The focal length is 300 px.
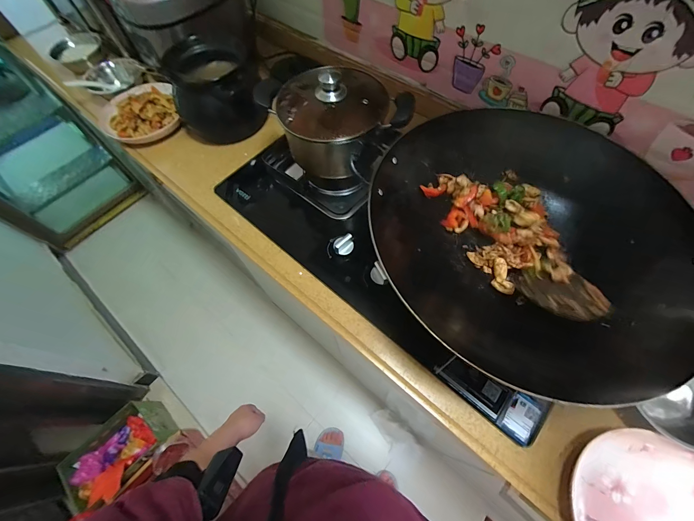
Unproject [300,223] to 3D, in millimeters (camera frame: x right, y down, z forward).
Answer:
(-131, -106, 861)

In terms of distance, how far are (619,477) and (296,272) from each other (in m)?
0.563

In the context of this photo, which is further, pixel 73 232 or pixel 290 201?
pixel 73 232

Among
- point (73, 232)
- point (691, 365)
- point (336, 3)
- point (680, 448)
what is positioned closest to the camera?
point (691, 365)

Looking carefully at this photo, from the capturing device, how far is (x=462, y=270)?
499 mm

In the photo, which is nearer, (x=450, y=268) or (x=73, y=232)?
(x=450, y=268)

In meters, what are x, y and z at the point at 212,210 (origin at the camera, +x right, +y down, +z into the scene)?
(-0.292, -0.108, 0.657)

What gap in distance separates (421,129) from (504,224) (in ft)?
0.660

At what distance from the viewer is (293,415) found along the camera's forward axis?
120.0cm

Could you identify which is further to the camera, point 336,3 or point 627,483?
point 336,3

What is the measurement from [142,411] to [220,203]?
31.55 inches

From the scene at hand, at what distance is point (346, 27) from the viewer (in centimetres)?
73.7

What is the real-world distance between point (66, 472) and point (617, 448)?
137.0 centimetres

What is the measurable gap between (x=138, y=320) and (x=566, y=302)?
65.58 inches

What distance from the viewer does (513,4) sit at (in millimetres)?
503

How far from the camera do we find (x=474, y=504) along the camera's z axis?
1001 millimetres

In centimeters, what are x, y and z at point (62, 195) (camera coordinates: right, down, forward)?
(-124.6, -28.3, 132.7)

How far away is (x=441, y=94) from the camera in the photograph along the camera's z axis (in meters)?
0.691

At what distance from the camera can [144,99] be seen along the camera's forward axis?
755mm

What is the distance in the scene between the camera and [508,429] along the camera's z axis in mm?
441

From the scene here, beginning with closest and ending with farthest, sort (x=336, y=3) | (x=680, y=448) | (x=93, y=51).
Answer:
(x=680, y=448), (x=336, y=3), (x=93, y=51)

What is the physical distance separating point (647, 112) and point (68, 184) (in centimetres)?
196.9

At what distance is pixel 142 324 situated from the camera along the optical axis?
4.767 ft
